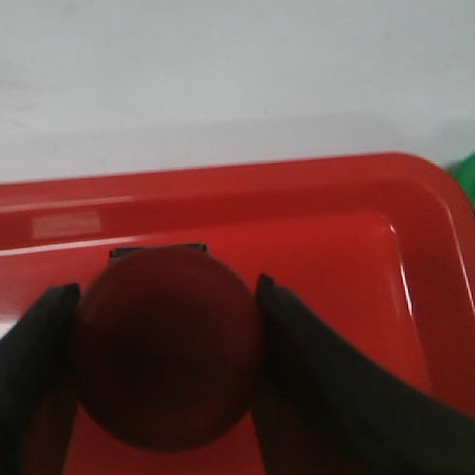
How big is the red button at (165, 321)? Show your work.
Actual size ≈ 3.7 cm
Endpoints: (160, 247), (174, 452)
Apparent size = √((174 − 160)² + (452 − 247)²) = 205 px
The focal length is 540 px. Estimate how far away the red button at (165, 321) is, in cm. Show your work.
Distance from the camera = focal length × actual size ÷ apparent size = 540 × 3.7 ÷ 205 = 9.7 cm
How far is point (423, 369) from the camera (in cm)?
26.7
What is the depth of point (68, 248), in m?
0.251
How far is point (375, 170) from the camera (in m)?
0.260
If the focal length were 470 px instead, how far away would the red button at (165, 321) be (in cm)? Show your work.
Distance from the camera = focal length × actual size ÷ apparent size = 470 × 3.7 ÷ 205 = 8.5 cm
